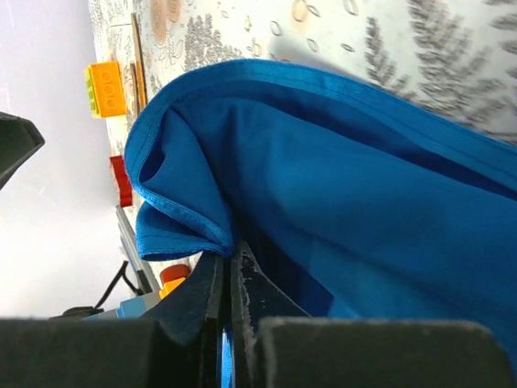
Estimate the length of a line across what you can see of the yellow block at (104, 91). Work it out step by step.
Actual size ≈ 6.3 cm
Edge pixels: (100, 63), (109, 116)
Size in the image = √((109 - 100)² + (116 - 63)²) = 54 px
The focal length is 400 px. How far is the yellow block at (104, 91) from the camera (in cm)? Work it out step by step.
Depth = focal length × actual size / size in the image = 400 × 6.3 / 54 = 46.7 cm
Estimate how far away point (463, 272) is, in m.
0.096
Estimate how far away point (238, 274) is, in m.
0.104
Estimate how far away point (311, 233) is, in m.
0.133
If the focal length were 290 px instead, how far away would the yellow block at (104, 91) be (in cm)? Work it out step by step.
Depth = focal length × actual size / size in the image = 290 × 6.3 / 54 = 33.8 cm
